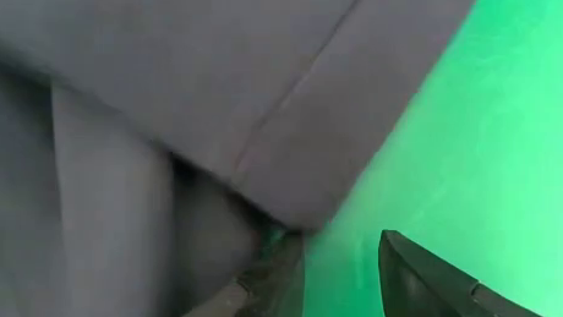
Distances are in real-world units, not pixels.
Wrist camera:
Between point 546,103 and point 261,310, the distance is 4.9 inches.
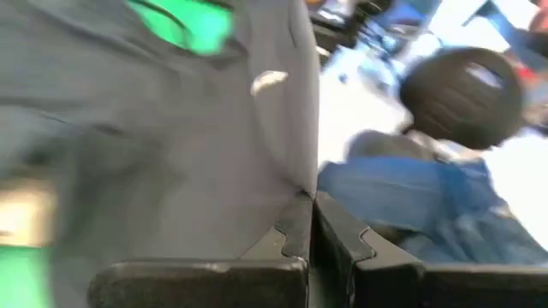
Between point 390,233 and point 476,57, the distance is 24.9 inches.
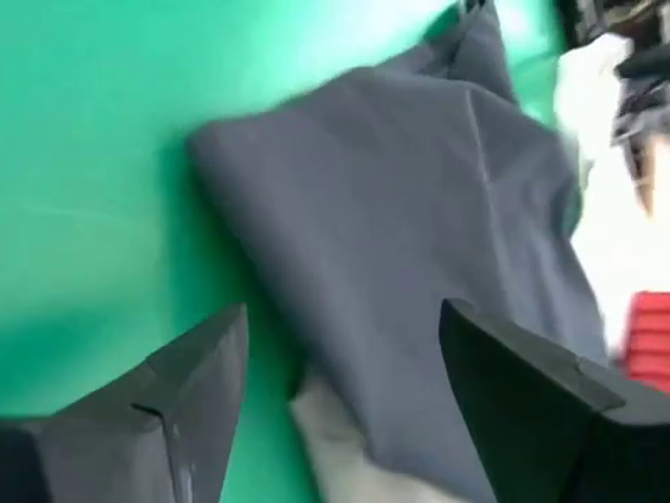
Between point 596,31 and point 193,386, the distance is 25.0 inches.
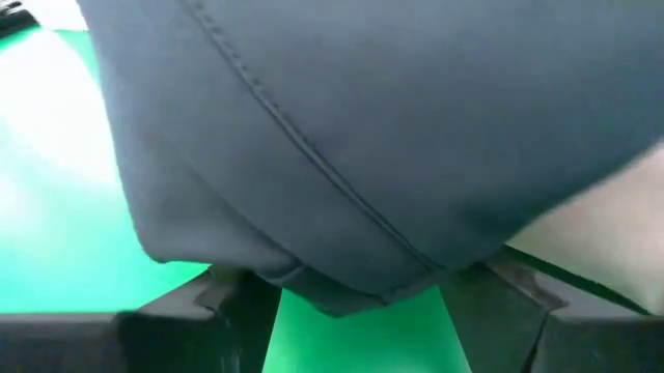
Between point 531,313 and point 83,62, the distance is 15.9 inches.
